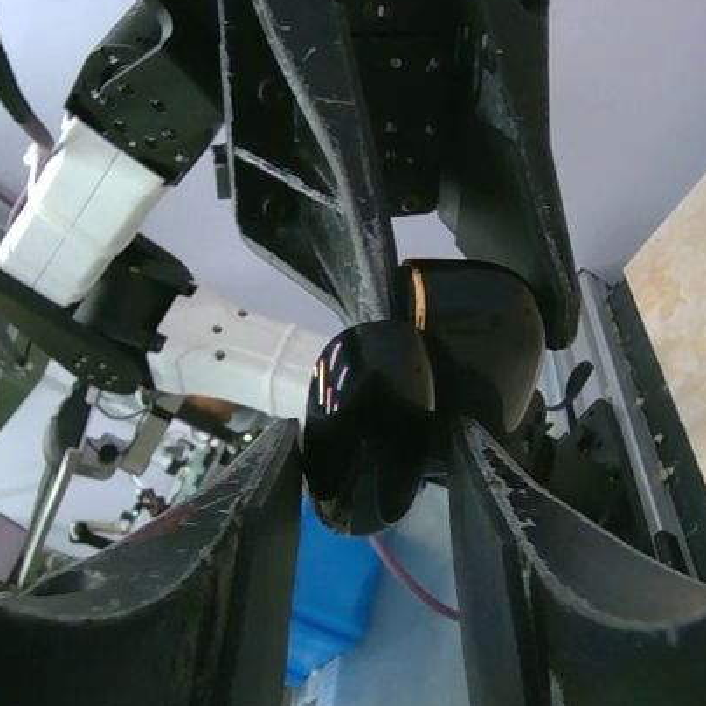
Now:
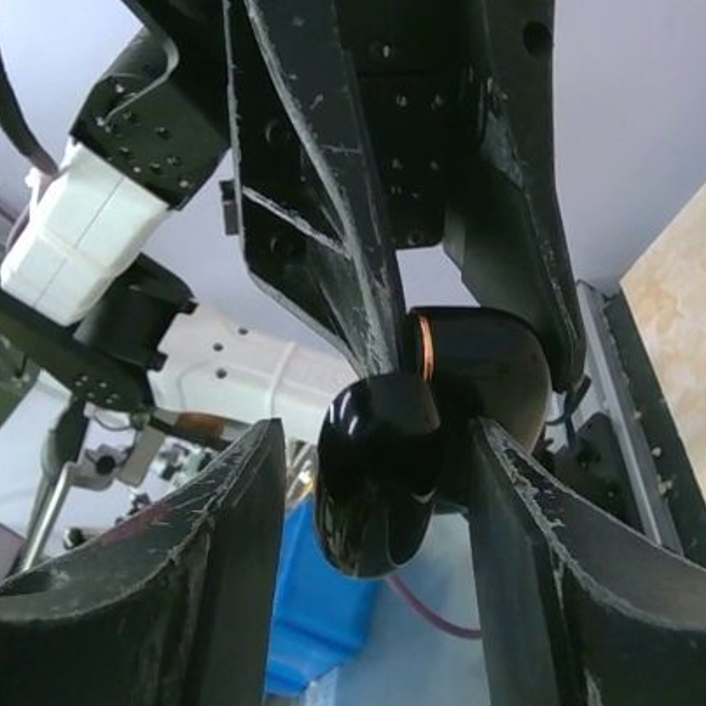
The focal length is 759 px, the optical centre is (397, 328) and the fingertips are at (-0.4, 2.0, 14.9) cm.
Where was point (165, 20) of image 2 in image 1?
out of view
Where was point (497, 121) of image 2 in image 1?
[492, 78]
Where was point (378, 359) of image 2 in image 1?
[369, 311]
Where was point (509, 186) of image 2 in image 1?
[504, 142]
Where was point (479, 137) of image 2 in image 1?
[474, 97]
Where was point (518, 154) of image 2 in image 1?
[513, 110]
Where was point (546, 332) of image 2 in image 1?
[540, 287]
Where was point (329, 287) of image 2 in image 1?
[321, 248]
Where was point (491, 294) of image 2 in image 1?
[485, 252]
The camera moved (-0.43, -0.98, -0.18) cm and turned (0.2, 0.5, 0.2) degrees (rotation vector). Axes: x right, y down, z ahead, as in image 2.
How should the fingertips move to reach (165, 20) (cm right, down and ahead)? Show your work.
Same point in image 1: out of view, so can't triangulate
Depth ≈ 26.8 cm
Right of the camera ≈ -8.3 cm
Down from the camera ≈ -11.0 cm
From the fingertips = (right, down, depth) − fingertips = (-8.3, -11.0, 26.8) − (-0.4, 2.0, 14.9) = (-7.9, -13.0, 11.9) cm
Between the fingers? no
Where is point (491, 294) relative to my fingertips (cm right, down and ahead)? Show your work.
Same point in image 1: (485, 252)
Lens distortion: small
With the camera's turn undone = (485, 252) rotated by (-0.2, -0.5, -0.2) degrees = (478, 254)
Parallax in y = 254 − 294 = -40 px
Pixels from centre = 254 − 328 = -74 px
Depth = (focal length × move down − pixels from centre × move ahead) / parallax = (759 × (-0.98) − (-74) × (-0.18)) / (-40) = (-743.82 − 13.32) / (-40) = -757.14 / (-40) = 18.9 cm
Right of the camera = (x − centre x) × depth / focal length = (491 − 397) × 18.9 / 759 = 2.3 cm
Down from the camera = (y − centre y) × depth / focal length = (294 − 328) × 18.9 / 759 = -0.8 cm
From the fingertips = (right, down, depth) − fingertips = (2.3, -0.8, 18.9) − (-0.4, 2.0, 14.9) = (2.7, -2.8, 4.0) cm
Between the fingers? no
